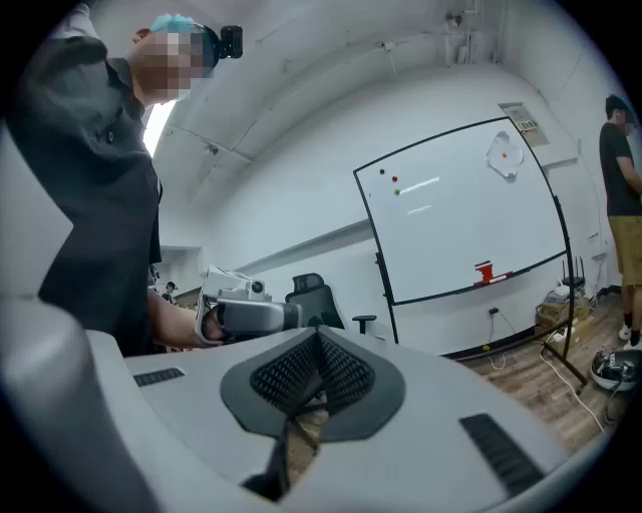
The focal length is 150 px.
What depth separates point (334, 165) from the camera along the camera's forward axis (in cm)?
144.3

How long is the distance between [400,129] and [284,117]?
4.605ft

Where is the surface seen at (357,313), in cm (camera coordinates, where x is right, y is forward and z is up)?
(35.2, 143.6, -58.1)

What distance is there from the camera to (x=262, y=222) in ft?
6.370

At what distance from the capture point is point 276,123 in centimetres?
156.0

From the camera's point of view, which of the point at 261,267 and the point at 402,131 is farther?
the point at 261,267

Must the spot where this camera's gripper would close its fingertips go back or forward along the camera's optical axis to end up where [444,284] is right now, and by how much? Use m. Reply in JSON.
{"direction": "forward", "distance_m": 0.578}

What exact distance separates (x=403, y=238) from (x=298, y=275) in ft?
4.145

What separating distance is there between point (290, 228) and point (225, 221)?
5.146 ft

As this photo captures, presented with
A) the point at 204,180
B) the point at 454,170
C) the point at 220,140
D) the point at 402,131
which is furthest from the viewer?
the point at 204,180

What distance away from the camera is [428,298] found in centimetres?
72.8

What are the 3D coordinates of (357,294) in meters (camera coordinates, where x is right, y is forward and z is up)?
(0.346, 1.439, -0.384)

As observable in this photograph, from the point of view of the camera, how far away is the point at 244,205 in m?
2.146

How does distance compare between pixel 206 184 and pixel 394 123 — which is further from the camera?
pixel 206 184

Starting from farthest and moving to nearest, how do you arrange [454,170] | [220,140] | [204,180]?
[204,180], [220,140], [454,170]

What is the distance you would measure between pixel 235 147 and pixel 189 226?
68.55 inches

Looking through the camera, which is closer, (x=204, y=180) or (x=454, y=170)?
(x=454, y=170)

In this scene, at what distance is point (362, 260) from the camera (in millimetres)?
1413

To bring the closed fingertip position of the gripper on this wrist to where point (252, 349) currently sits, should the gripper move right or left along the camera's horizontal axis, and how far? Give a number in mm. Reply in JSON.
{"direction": "left", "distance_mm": 31}

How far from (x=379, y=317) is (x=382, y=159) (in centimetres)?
130.2

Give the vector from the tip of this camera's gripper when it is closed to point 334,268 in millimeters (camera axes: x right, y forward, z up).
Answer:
(134, 1445, -83)

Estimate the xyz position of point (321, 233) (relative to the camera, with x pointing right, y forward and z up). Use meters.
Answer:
(-0.007, 1.527, 0.213)

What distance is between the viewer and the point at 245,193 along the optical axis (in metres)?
2.140

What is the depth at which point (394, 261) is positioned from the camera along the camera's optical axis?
82.9 cm

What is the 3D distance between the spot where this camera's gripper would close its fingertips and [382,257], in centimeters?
84.1

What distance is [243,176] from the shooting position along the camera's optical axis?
2187mm

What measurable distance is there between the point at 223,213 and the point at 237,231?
65.8 centimetres
